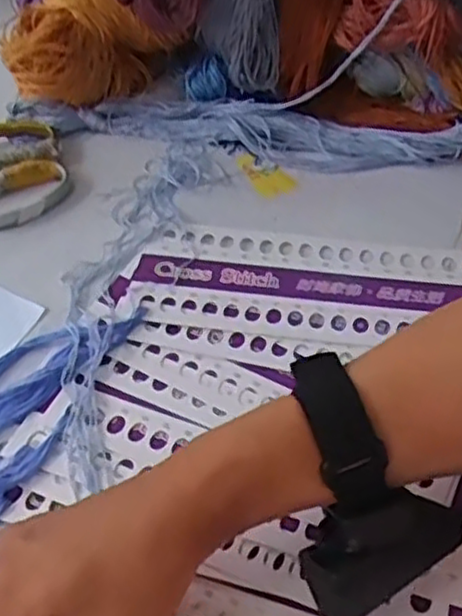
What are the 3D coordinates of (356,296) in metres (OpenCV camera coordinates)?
(0.080, -0.007, 0.450)

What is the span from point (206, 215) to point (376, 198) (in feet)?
0.402

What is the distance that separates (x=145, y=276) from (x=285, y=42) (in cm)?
21.2

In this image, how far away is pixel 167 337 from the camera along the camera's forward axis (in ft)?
1.452

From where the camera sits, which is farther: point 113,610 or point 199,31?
point 199,31

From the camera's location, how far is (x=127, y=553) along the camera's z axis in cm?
27.7

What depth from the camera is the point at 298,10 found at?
51.9 cm

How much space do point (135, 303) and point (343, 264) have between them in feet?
0.449

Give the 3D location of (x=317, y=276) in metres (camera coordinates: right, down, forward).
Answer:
(0.056, -0.021, 0.463)

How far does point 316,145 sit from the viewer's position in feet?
1.760

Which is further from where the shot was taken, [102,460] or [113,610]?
[102,460]

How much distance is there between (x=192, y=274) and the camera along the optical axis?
473mm

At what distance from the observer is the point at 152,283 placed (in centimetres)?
46.8

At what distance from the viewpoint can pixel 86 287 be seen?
475mm

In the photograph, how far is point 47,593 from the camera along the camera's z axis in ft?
0.902

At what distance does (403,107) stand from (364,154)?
0.061 m

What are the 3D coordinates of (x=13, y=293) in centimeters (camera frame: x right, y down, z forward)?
(-14.0, -1.0, 47.6)

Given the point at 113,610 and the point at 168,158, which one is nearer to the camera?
the point at 113,610

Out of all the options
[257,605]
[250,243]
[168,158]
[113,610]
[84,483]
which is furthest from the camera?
[168,158]

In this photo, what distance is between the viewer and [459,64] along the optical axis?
51.8 cm

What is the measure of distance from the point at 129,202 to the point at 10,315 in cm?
12.0

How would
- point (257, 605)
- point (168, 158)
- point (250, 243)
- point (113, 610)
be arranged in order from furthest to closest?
point (168, 158) → point (250, 243) → point (257, 605) → point (113, 610)

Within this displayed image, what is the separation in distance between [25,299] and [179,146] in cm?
16.8
